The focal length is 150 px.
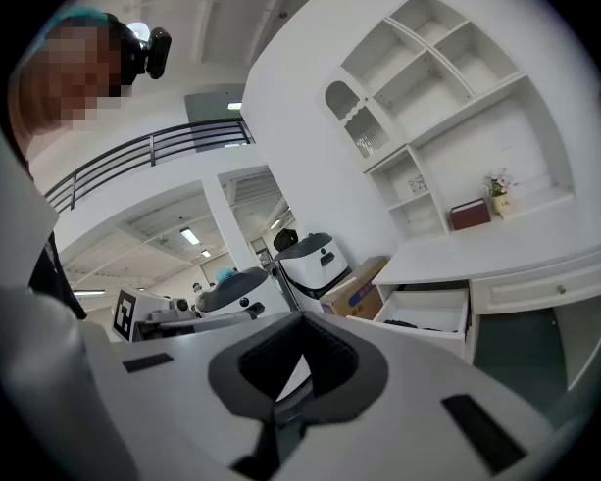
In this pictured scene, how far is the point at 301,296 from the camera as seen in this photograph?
1.212 m

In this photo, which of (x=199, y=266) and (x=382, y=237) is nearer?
(x=382, y=237)

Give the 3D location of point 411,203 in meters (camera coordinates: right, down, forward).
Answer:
(0.737, -0.251, 0.832)

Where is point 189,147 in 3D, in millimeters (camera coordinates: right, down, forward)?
(-1737, -1448, 1791)

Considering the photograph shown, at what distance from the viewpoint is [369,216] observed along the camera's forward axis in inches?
44.25

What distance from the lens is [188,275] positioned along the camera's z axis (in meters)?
4.131

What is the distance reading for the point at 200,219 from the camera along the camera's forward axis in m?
2.800

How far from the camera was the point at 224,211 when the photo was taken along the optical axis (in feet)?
5.571

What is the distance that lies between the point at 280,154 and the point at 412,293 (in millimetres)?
1946

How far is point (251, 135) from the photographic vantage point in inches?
85.47

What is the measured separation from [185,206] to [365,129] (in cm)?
288.3

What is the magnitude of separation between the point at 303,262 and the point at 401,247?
0.713m

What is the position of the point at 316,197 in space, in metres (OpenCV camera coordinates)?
(0.166, -0.463, 1.545)

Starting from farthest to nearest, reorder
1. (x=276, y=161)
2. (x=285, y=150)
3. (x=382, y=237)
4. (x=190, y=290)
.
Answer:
1. (x=190, y=290)
2. (x=276, y=161)
3. (x=285, y=150)
4. (x=382, y=237)

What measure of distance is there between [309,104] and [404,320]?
1.747m

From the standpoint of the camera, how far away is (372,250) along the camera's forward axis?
121.7 cm

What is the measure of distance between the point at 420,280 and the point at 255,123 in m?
2.721

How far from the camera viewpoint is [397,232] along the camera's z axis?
0.778m

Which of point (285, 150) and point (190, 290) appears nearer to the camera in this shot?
point (285, 150)

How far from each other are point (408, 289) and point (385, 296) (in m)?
0.185

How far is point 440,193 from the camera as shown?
2.094ft

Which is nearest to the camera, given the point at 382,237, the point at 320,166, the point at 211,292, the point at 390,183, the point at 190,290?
the point at 211,292

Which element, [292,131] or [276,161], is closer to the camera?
[292,131]
